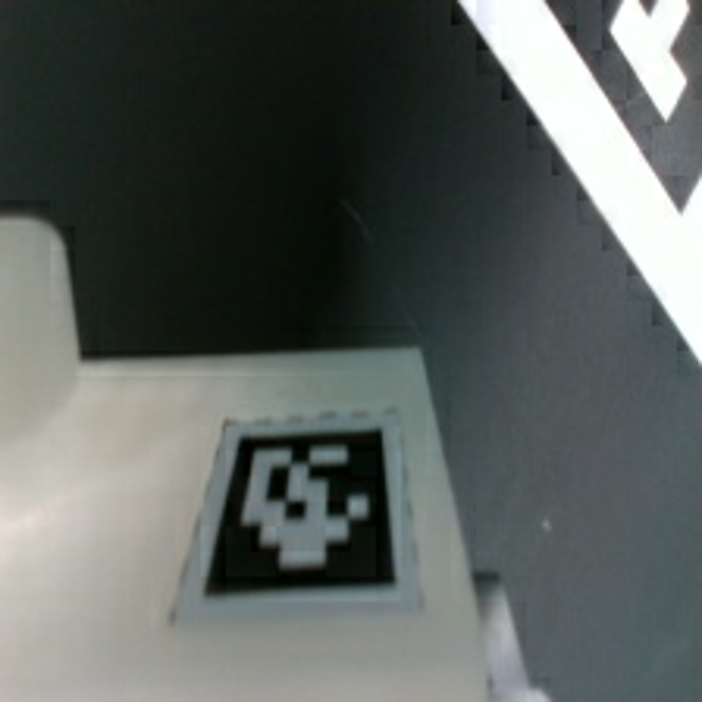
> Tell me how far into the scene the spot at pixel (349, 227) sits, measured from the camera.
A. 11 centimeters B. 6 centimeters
A
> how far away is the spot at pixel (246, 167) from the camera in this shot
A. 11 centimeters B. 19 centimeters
A
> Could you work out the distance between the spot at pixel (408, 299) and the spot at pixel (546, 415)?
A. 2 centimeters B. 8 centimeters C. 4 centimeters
C
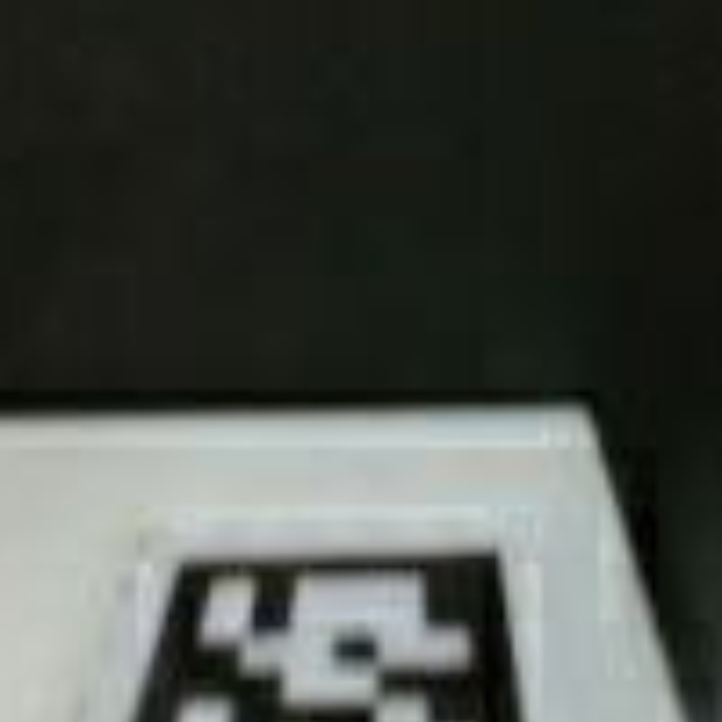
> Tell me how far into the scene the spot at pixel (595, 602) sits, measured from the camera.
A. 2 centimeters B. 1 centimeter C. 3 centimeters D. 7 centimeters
D
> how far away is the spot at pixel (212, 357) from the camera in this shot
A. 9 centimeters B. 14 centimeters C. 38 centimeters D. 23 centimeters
A
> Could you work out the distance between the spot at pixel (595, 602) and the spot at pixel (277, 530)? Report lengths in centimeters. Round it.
2 centimeters
